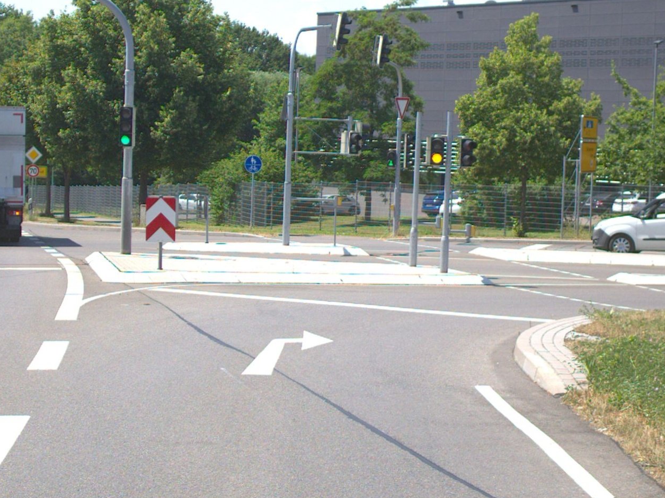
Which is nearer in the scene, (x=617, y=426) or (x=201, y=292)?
(x=617, y=426)

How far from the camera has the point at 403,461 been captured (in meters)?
10.3

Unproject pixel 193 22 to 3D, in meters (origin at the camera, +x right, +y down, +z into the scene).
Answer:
(-5.39, -8.73, 70.10)

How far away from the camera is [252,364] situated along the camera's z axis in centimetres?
1588

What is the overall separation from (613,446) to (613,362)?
2.80 metres

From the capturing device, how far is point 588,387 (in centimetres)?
1365

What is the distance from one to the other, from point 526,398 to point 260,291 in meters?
13.7

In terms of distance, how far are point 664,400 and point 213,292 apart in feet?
51.2

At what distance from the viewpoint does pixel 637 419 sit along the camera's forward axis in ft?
38.9

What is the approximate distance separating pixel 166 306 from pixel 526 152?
38.6 m

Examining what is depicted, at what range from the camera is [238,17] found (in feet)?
234

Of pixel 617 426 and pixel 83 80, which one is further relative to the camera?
pixel 83 80

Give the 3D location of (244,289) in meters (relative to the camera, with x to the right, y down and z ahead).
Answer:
(-1.35, 0.62, 27.73)

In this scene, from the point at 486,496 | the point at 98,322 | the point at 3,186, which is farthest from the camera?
the point at 3,186

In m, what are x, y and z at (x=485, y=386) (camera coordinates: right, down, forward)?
(1.20, 1.07, 14.30)

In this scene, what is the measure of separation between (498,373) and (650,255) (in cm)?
3025

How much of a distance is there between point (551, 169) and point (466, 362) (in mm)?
45647

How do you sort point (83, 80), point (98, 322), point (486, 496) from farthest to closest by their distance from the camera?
1. point (83, 80)
2. point (98, 322)
3. point (486, 496)

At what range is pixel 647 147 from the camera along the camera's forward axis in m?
76.6

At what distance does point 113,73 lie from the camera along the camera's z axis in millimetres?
69332

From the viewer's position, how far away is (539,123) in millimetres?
60544

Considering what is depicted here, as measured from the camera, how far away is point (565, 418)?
40.4ft

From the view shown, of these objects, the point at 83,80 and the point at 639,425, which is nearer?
the point at 639,425
